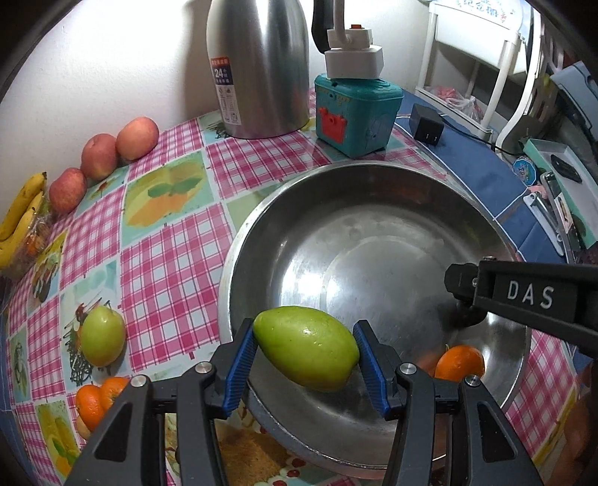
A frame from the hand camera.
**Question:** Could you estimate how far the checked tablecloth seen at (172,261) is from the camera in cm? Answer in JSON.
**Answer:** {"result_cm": 18}

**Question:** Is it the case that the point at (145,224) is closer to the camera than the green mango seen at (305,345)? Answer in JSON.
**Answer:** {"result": false}

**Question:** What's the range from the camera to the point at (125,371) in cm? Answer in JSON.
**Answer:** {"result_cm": 13}

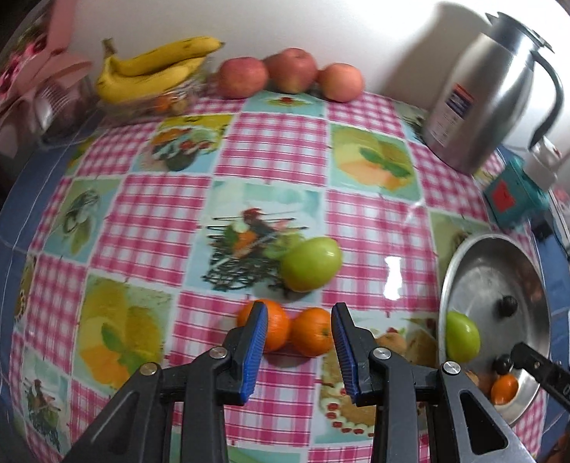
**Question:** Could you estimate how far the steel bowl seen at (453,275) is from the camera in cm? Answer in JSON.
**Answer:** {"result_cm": 17}

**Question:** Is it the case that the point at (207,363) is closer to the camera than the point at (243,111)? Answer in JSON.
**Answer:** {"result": true}

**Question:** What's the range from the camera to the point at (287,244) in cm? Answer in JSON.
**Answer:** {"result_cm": 22}

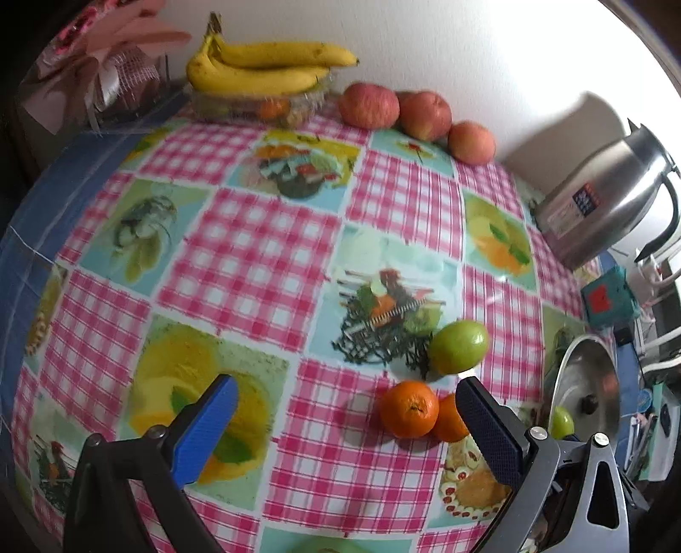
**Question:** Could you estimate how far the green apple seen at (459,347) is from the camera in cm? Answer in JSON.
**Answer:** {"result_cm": 17}

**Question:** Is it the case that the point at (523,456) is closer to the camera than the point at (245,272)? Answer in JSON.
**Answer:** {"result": true}

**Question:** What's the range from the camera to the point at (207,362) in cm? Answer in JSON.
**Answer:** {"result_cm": 16}

